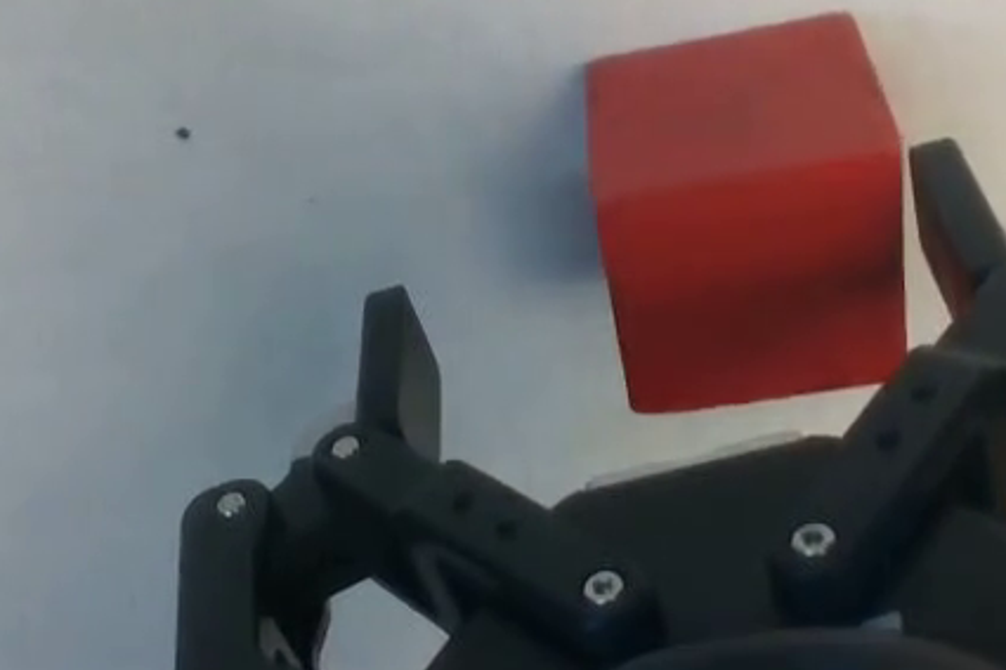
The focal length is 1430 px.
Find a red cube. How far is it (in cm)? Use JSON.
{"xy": [745, 149], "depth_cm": 23.1}
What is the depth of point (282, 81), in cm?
27.4
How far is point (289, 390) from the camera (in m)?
0.32
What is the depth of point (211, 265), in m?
0.30
